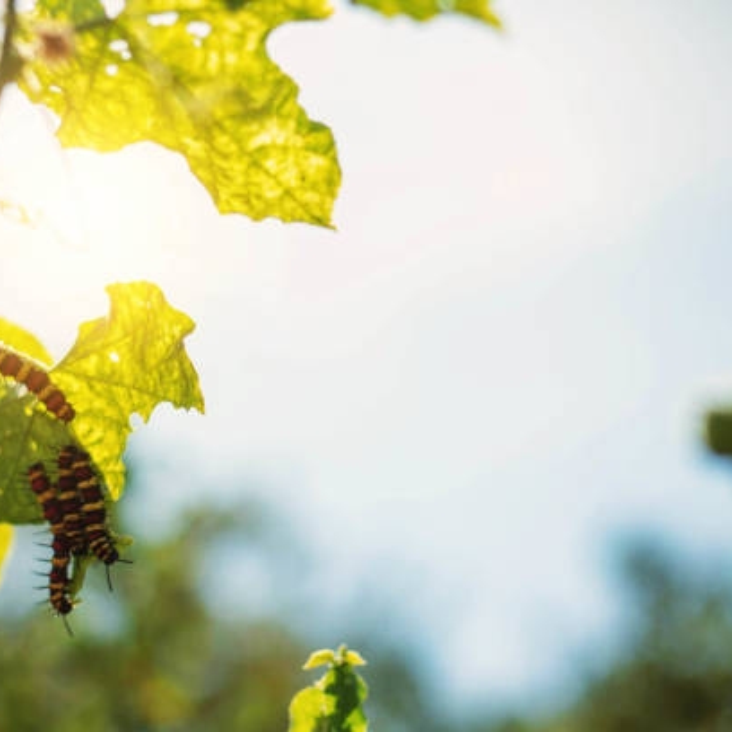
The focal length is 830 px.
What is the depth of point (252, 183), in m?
0.172
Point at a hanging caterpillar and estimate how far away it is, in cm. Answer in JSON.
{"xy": [58, 539], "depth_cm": 18.3}
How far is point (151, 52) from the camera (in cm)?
16.0
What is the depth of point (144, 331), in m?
0.188
